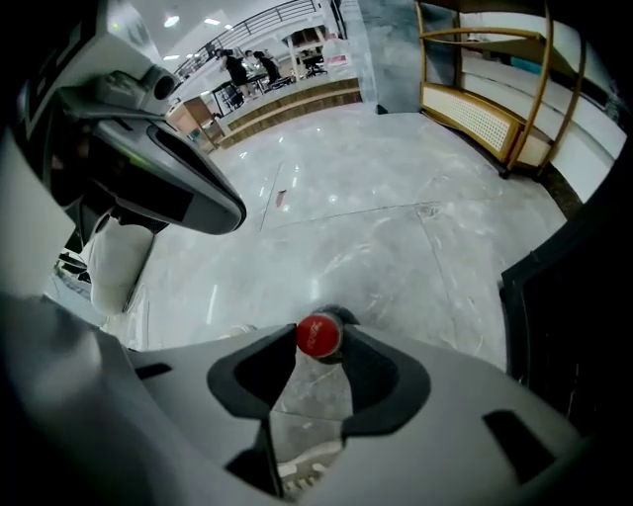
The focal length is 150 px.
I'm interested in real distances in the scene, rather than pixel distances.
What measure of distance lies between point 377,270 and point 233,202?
248 mm

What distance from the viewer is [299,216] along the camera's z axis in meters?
0.38

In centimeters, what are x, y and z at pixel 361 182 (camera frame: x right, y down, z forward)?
(12.0, -19.3, 38.3)

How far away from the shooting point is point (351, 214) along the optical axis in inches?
13.28

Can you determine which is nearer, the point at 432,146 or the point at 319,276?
the point at 319,276

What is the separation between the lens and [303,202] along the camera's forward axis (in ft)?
1.33

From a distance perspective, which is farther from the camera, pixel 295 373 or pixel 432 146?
pixel 432 146

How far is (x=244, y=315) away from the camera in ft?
0.96

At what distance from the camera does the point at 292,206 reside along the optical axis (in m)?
0.41

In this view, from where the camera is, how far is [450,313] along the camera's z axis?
188 mm

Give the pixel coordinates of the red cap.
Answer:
(319, 336)

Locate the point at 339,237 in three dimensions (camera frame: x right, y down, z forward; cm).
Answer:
(4.6, -3.0, 31.7)

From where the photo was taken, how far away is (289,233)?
36.3 centimetres

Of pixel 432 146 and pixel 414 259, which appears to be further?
pixel 432 146

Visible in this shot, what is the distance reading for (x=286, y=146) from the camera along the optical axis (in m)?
0.67

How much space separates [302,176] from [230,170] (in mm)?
600

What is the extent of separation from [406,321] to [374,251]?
0.14 metres

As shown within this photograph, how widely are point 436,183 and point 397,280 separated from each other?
0.30m
